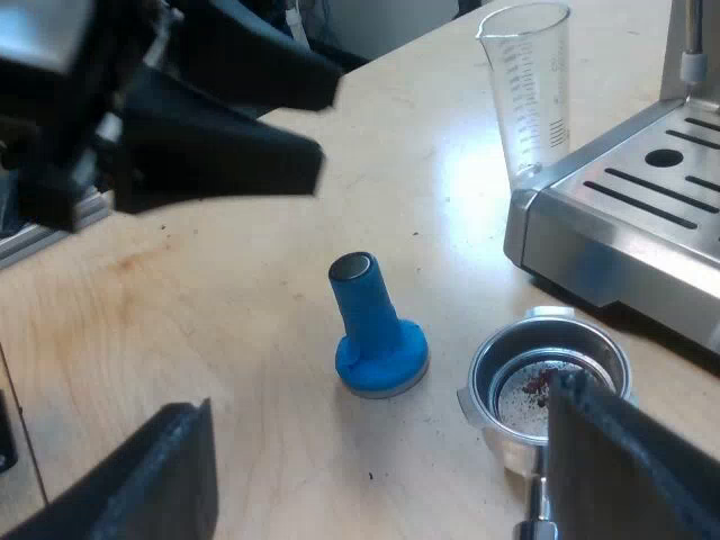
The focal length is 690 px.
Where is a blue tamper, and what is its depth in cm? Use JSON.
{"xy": [380, 357], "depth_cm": 35.4}
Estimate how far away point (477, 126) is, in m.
0.568
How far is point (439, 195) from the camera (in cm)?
50.0
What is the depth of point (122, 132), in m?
0.233
